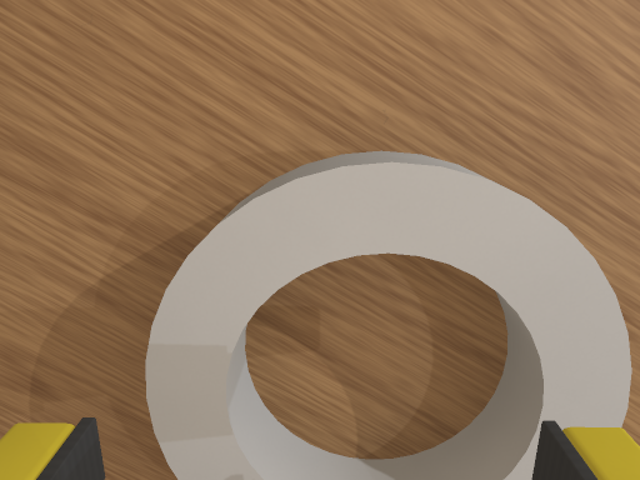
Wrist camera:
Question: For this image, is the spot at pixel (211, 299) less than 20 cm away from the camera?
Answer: yes

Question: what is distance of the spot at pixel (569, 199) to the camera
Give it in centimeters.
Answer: 11.9 cm

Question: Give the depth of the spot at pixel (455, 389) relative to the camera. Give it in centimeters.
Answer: 13.6 cm

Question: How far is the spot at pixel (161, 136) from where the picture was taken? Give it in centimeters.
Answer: 11.9 cm

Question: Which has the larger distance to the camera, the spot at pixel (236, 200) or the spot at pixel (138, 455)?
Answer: the spot at pixel (138, 455)

